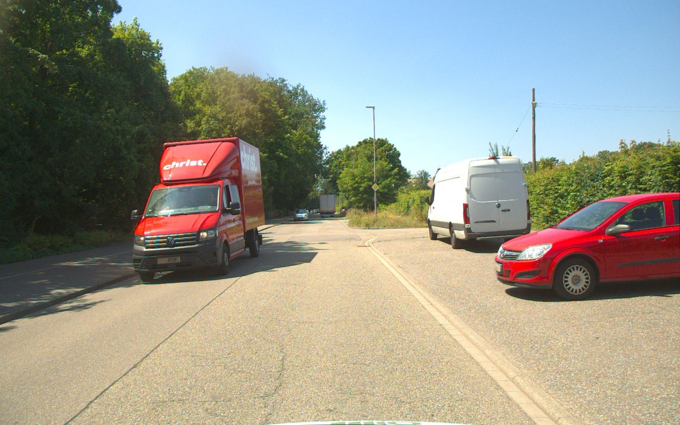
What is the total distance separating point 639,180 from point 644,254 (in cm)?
806

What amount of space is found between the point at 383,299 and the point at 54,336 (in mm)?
4817

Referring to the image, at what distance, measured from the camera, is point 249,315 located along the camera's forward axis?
26.5 ft

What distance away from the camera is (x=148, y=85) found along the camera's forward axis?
30.4 metres

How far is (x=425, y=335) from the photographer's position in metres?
6.78

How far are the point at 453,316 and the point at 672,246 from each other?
3622mm

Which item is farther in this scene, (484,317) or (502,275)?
(502,275)

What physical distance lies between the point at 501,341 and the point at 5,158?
61.2 ft

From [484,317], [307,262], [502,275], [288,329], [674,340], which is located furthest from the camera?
[307,262]

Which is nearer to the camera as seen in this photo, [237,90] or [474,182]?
[474,182]

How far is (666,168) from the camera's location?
14.3 meters

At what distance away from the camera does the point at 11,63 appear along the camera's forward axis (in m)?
14.5

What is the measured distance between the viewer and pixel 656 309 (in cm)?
736

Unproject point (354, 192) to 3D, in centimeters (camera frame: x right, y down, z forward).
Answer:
(91, -167, 5994)

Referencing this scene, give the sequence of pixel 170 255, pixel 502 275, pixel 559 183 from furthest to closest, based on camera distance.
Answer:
pixel 559 183 > pixel 170 255 > pixel 502 275

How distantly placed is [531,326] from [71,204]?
22.4 m

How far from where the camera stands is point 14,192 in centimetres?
1912

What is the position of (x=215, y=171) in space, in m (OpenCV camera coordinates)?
(-3.31, -0.91, 14.57)

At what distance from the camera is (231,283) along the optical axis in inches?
454

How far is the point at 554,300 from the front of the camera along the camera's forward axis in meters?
8.50

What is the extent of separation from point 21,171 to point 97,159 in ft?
9.59

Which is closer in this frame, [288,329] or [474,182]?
[288,329]

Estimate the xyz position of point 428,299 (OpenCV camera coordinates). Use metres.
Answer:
(1.35, 1.42, 9.41)
